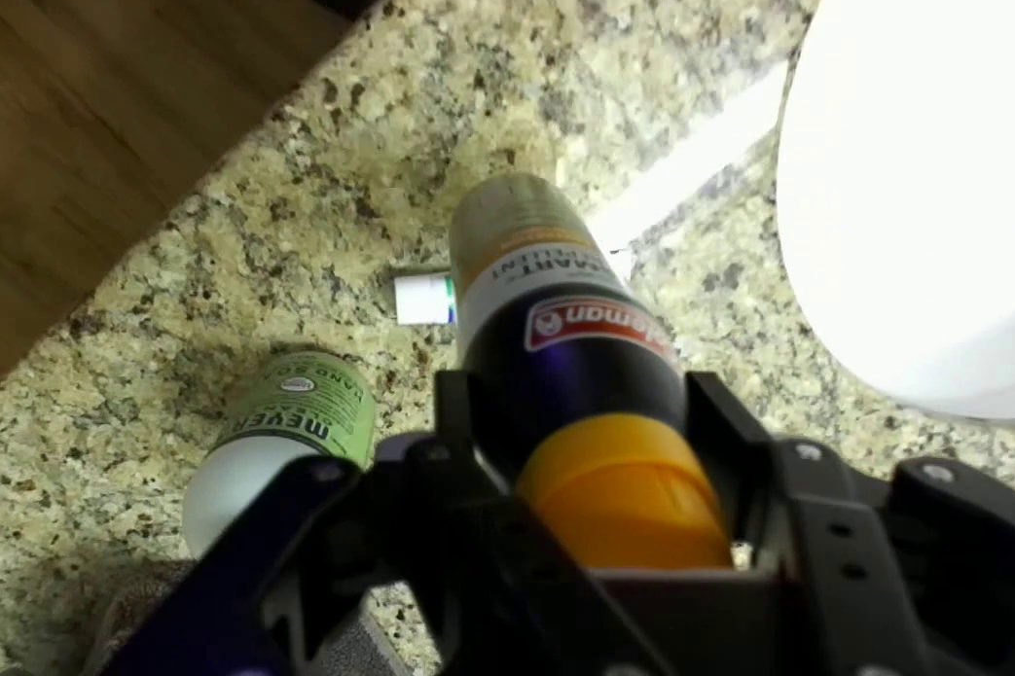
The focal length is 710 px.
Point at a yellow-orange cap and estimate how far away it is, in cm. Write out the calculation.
Pixel: (613, 484)
Edges: (517, 491), (712, 491)
Apparent span = 712 - 517 = 195 px
Physical span ~ 3.4 cm
Distance from the camera = focal length * physical span / apparent span = 710 * 3.4 / 195 = 12.4 cm
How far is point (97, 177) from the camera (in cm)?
124.4
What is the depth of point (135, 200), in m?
1.257
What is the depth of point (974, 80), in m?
0.328
